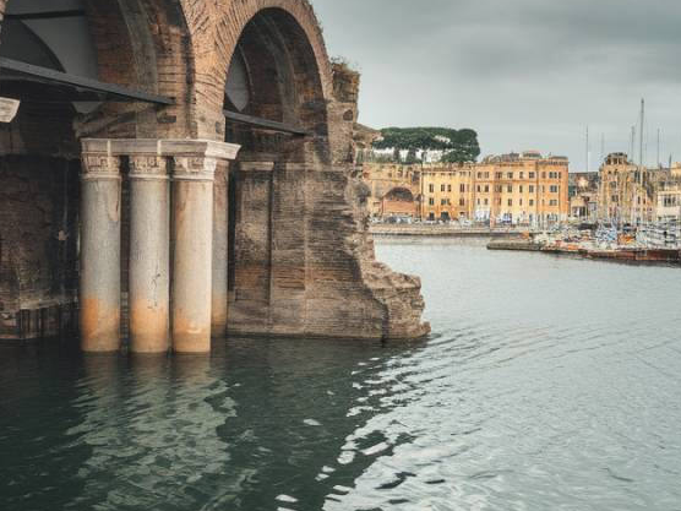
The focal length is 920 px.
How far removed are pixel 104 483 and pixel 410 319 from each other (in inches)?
381

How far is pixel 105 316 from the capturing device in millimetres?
13360

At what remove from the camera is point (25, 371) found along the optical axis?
41.1 ft

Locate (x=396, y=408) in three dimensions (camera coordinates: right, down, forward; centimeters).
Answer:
(64, 174, 1072)

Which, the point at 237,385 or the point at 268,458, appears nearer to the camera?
the point at 268,458

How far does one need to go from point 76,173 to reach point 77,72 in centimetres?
345

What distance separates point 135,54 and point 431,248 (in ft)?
222

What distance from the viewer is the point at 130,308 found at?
13.4m

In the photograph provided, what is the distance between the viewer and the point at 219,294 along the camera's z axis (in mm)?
15966

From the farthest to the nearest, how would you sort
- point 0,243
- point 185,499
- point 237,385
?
point 0,243 → point 237,385 → point 185,499

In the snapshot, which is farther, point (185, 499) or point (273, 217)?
point (273, 217)

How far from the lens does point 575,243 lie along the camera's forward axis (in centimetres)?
7200

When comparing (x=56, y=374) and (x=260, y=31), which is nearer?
(x=56, y=374)

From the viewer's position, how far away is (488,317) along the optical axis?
2213 centimetres

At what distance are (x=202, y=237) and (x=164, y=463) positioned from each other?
5.76 metres

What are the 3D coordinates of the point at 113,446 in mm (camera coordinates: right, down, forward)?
(-2091, 1748, 8778)

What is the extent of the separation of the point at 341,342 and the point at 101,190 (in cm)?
498

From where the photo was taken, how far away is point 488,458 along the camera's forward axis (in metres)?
8.60

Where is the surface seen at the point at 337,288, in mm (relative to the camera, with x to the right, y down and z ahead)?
(-50, 571, 16455)

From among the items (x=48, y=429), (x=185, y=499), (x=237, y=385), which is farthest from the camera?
(x=237, y=385)

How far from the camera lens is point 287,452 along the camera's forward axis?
8.67 m

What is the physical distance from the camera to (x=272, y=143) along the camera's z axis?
1676 cm

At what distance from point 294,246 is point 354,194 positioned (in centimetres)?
144
